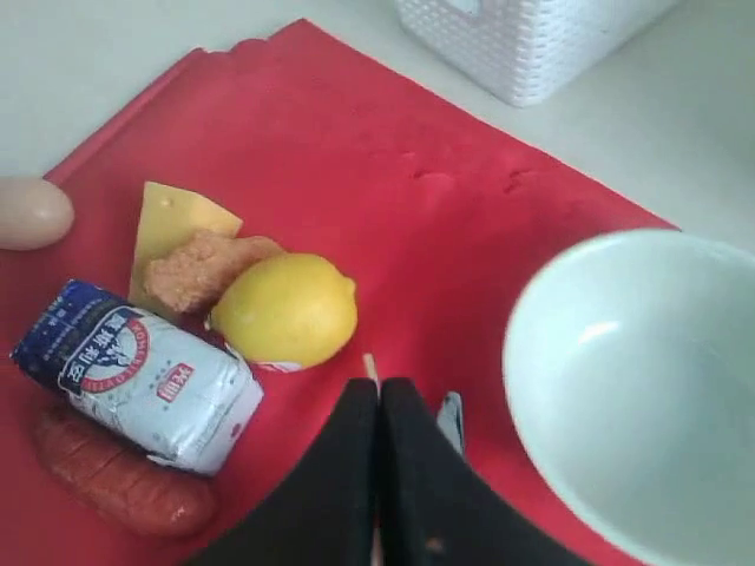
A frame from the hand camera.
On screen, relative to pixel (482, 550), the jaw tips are higher.
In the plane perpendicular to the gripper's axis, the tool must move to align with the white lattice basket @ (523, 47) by 8.3 cm to the right and 6.9 cm up.
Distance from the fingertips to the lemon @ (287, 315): 13.7 cm.
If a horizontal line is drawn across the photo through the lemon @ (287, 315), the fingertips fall below it.
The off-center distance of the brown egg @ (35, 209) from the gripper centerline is 18.0 cm to the left.
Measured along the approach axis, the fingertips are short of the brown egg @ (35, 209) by 20.7 cm.
